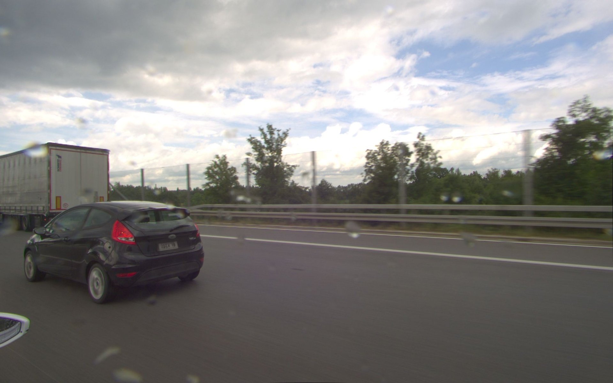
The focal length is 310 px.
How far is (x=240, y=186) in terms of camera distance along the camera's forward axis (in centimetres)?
4323

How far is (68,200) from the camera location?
13.8m

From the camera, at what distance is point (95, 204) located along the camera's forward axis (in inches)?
576

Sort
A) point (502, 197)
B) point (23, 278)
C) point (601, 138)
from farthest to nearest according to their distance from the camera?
point (601, 138), point (502, 197), point (23, 278)

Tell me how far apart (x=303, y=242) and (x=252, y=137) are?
3365 cm

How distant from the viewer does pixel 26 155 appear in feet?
51.8

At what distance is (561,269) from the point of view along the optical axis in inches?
259

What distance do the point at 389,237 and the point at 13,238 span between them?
1470 centimetres

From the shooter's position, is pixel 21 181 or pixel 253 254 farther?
pixel 21 181

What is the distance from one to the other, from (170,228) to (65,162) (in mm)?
12761

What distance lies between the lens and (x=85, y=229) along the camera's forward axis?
5.05 meters

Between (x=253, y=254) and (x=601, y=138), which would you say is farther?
(x=601, y=138)

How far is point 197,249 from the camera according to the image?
161 inches

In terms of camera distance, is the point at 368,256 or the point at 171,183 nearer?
the point at 368,256

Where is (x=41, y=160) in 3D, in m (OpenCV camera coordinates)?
(-12.42, -1.66, 14.66)

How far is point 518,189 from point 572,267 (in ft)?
67.8

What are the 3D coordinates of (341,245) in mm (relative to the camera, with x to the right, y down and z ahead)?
(1108, 1480, 9985)

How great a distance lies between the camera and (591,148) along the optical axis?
25.7m

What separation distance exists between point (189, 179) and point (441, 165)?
112 ft

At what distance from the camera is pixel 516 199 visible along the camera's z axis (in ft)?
75.6

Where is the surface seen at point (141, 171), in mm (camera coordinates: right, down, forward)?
(-14003, -2117, 26613)

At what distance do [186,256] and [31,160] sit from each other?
16.9 m

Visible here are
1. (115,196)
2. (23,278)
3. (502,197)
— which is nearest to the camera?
(23,278)
